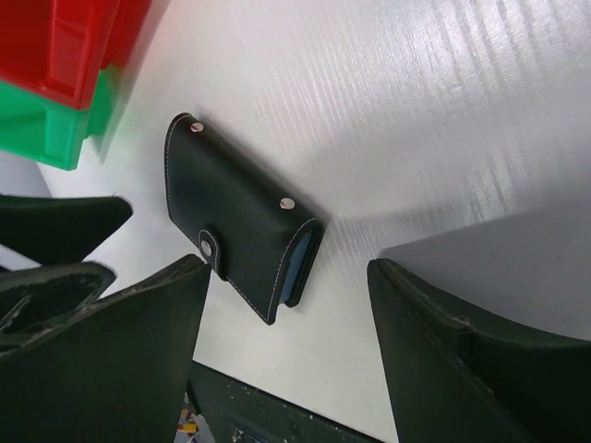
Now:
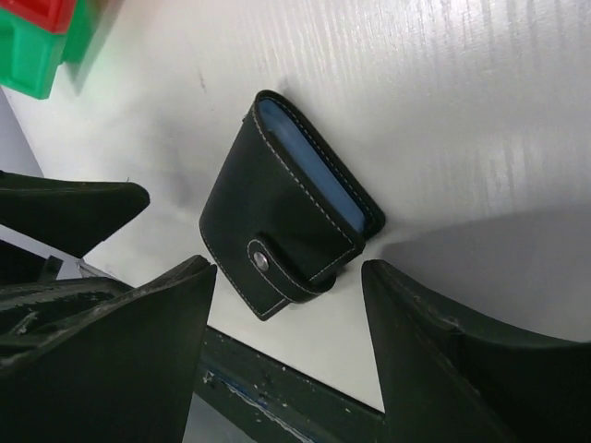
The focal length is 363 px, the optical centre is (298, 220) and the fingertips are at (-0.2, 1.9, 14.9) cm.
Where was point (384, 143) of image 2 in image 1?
[374, 166]
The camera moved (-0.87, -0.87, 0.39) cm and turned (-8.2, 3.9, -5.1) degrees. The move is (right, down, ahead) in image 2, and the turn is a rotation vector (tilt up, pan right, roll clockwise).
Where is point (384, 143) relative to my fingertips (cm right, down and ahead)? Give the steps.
Match in image 1: (374, 166)
Lens distortion: small
Without the rotation = (374, 166) rotated by (8.2, -3.9, 5.1) degrees = (357, 119)
Parallax in x = 357 - 384 = -27 px
Pixels from centre = 357 - 298 = 59 px
Depth = (focal length * move right - pixels from centre * move ahead) / parallax = (363 * (-0.87) - 59 * 0.39) / (-27) = (-315.81 - 23.01) / (-27) = -338.82 / (-27) = 12.5 cm
Right of the camera = (x - centre x) * depth / focal length = (384 - 298) * 12.5 / 363 = 3.0 cm
Down from the camera = (y - centre y) * depth / focal length = (143 - 220) * 12.5 / 363 = -2.7 cm
From the fingertips = (right, down, depth) - fingertips = (3.0, -2.7, 12.5) - (-0.2, 1.9, 14.9) = (3.2, -4.6, -2.4) cm
Would the fingertips close on that exact spot? no
